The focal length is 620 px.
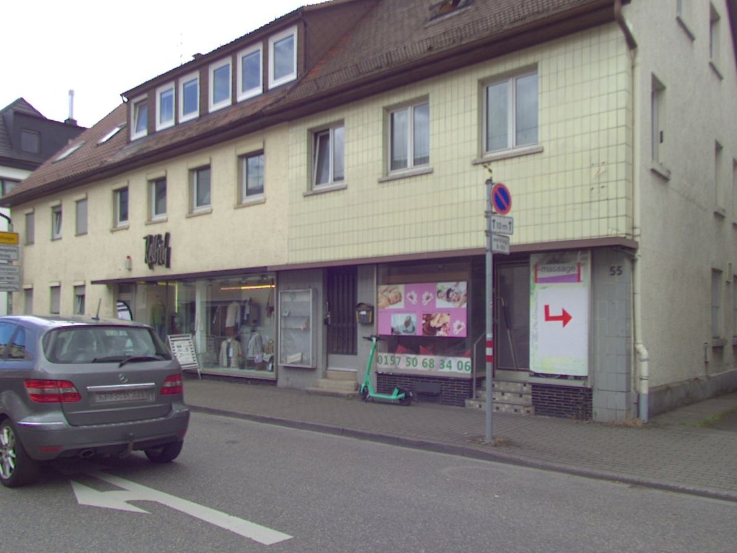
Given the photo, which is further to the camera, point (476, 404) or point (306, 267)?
point (306, 267)

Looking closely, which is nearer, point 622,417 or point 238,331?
point 622,417

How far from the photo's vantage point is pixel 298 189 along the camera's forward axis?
43.2 feet

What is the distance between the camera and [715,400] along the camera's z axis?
12506 mm

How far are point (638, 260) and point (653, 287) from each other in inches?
42.1

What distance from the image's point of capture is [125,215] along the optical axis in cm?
1998

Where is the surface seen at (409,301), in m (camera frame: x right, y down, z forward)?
(0.73, 0.45, 11.14)

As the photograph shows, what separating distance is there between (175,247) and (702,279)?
12130 mm

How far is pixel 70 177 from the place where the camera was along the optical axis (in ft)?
63.0

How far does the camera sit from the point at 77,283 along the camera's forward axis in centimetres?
1946

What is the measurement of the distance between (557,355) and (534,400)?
2.63ft

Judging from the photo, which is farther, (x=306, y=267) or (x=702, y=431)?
(x=306, y=267)

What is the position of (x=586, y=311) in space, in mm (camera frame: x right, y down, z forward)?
(3158, 500, 9169)

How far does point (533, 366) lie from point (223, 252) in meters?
7.80

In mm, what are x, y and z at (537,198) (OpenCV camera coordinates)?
(2601, -1159, 9809)

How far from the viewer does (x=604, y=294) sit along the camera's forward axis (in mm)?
9074

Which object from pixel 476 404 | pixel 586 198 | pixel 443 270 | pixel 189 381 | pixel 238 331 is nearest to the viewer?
pixel 189 381

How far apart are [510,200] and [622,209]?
171 cm

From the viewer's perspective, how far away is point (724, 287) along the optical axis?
14063 millimetres

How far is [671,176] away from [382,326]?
5.47 meters

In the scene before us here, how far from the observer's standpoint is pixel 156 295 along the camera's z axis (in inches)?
697

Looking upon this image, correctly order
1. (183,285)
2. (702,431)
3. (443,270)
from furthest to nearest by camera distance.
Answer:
(183,285) > (443,270) > (702,431)

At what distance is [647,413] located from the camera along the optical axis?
8.85 metres
